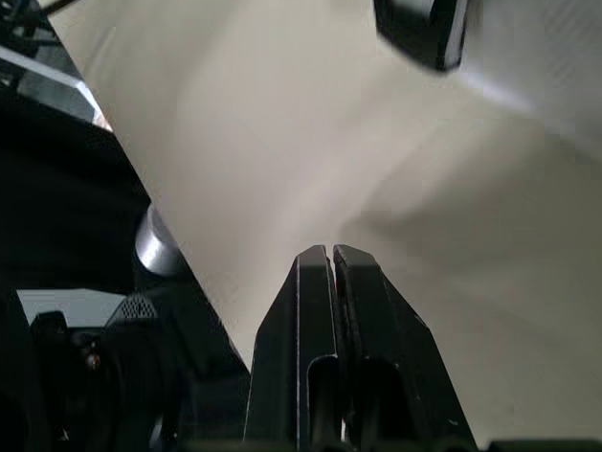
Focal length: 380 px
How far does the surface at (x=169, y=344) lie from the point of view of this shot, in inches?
9.3
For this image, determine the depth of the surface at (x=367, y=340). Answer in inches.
2.5
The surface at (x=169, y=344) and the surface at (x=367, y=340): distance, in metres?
0.204
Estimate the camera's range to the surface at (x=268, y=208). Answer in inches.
5.3
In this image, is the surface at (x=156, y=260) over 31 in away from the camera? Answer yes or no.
No
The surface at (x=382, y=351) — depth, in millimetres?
62
